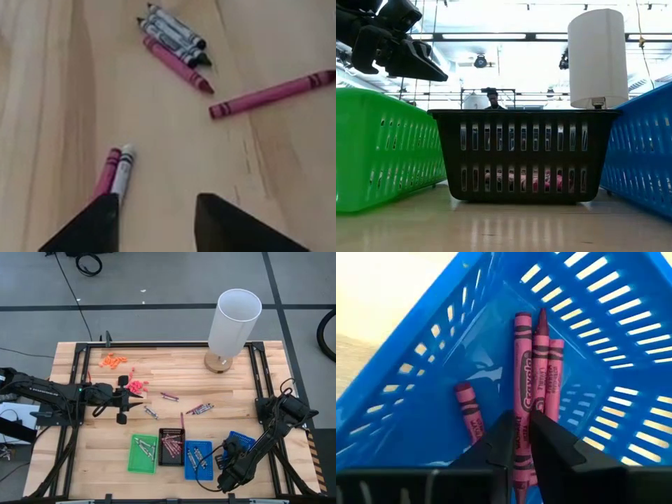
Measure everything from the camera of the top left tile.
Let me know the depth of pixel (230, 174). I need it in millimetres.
295 millimetres, roughly.
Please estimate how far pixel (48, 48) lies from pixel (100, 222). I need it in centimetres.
That's roughly 38.5 centimetres.
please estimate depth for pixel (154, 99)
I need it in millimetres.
Maybe 358 millimetres.
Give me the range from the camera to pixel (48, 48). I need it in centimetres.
Approximately 44.5 centimetres.
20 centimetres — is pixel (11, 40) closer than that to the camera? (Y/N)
N
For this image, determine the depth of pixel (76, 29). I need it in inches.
Its depth is about 17.9 inches.
